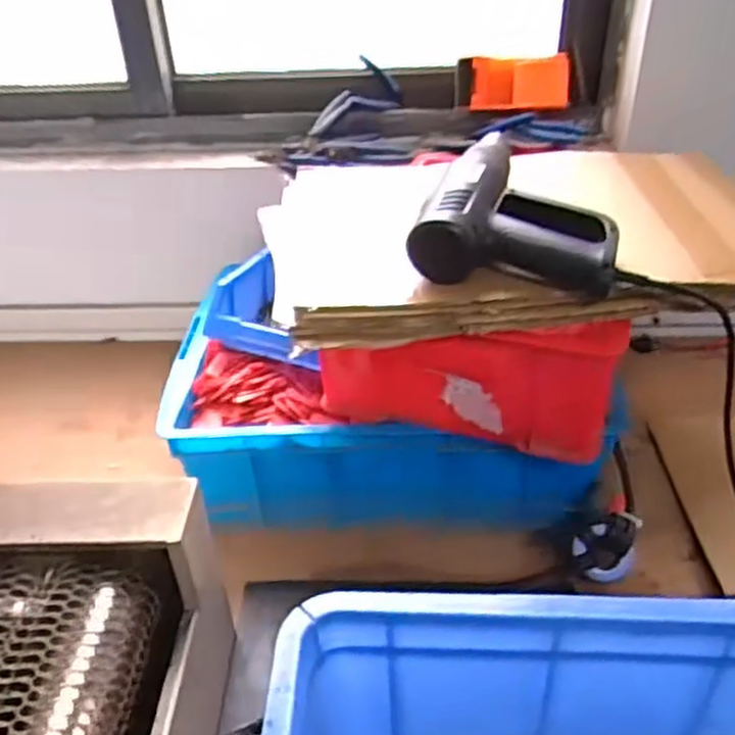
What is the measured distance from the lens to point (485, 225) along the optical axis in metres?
0.639

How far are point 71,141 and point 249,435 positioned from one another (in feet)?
2.111

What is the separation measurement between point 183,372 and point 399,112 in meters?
0.510

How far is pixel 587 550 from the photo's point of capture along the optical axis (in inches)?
31.04

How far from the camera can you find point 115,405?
110.4cm

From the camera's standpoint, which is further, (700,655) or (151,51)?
(151,51)

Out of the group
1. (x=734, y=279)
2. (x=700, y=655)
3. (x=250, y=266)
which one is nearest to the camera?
(x=700, y=655)

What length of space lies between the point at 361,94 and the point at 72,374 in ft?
2.085

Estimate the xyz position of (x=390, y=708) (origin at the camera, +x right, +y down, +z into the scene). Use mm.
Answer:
(18, 265, 563)

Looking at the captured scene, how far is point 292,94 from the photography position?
3.584 ft

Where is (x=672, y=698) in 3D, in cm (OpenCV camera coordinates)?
(22.8, 24.8, 54.3)

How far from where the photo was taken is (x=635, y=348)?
117.2cm

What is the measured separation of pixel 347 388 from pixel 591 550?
12.55 inches

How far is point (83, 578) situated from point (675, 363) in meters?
0.922

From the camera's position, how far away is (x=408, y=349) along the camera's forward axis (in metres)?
0.700

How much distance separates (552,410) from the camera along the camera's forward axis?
26.90 inches

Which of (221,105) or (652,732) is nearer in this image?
(652,732)

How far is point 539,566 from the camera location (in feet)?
2.667

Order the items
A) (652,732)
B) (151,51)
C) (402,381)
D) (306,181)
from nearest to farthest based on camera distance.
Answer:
1. (652,732)
2. (402,381)
3. (306,181)
4. (151,51)

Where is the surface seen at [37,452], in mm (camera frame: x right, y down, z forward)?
(-479, 124, 1053)

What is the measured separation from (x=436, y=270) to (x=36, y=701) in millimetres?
455

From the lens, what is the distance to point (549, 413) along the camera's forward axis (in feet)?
2.252

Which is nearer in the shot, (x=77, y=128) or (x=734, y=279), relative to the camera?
(x=734, y=279)
